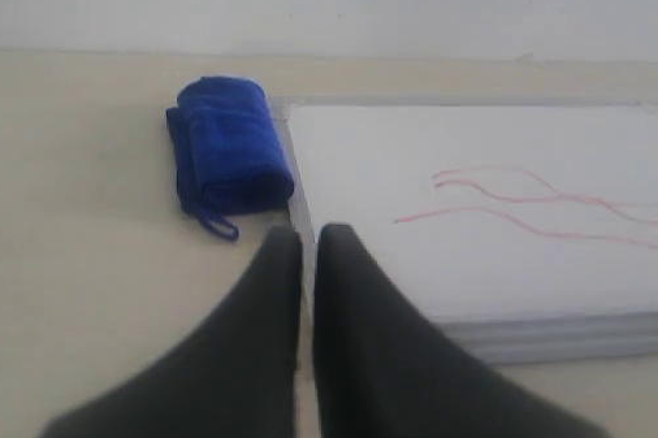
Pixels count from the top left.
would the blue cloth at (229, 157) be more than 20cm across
No
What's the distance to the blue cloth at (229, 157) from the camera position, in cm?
44.8
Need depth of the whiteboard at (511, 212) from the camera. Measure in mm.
474
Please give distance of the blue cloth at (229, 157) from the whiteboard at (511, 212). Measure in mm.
211
